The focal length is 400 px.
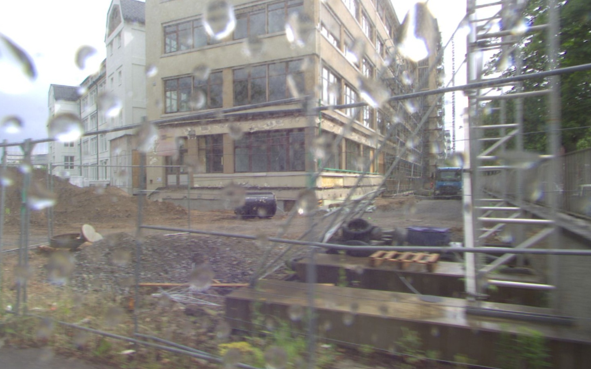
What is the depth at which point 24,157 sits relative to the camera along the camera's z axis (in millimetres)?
4249

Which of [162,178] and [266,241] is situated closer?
[266,241]

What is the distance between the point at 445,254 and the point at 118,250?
5650 mm

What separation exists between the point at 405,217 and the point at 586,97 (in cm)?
985

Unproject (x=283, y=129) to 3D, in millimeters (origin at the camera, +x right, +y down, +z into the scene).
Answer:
(-806, -3262, 24705)

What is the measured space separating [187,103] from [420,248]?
2908 cm

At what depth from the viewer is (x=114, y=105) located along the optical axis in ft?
138

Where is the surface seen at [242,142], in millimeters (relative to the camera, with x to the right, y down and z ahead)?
(-3801, -2887, 27866)

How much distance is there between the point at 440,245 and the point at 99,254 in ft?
20.1

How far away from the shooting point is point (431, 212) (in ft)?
75.0

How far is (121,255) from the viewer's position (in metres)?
7.07

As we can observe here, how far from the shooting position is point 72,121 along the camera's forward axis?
74.9 m

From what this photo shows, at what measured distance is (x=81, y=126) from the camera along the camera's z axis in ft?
242

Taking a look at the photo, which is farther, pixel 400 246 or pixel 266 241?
pixel 266 241

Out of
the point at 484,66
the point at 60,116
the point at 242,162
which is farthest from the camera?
the point at 60,116

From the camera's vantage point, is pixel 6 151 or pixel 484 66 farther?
pixel 6 151

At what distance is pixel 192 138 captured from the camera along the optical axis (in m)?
27.4

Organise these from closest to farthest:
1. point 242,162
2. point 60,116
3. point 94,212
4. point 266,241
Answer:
point 266,241 → point 94,212 → point 242,162 → point 60,116

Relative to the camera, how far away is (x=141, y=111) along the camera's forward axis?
130 feet

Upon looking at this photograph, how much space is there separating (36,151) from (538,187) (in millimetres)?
7230

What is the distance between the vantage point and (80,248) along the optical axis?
7.79m

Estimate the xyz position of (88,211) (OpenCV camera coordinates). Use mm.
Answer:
(-8785, 1080, 16293)

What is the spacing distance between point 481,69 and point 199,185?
81.9 feet
